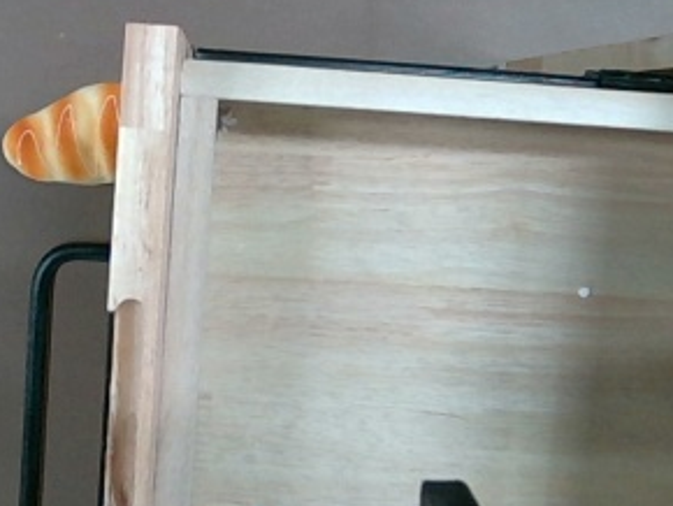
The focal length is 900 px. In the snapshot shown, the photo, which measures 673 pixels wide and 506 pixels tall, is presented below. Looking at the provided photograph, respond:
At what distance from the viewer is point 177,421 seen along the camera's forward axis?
1.051 ft

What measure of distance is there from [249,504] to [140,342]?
0.141 m

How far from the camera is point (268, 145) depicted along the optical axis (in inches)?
14.78

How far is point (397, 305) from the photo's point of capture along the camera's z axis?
0.397 m

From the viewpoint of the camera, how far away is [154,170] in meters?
0.278

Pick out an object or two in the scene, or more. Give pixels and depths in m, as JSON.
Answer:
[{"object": "handle", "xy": [29, 460], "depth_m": 0.343}, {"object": "drawer floor", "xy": [488, 391], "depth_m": 0.410}]

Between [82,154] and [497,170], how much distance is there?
26.8 centimetres

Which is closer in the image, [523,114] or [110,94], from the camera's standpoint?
[523,114]

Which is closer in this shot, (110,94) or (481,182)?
(481,182)

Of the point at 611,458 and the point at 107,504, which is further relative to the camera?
the point at 611,458

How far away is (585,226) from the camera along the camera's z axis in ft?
1.319

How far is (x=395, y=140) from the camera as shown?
0.383 metres

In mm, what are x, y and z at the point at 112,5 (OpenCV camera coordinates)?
(-145, -160, 560)

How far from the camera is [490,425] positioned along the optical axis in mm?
413

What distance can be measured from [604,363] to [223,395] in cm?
16.6

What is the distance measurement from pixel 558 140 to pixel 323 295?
119mm

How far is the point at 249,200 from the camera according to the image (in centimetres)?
37.8

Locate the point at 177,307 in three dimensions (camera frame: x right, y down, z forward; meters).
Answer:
(-0.054, 0.018, 0.304)
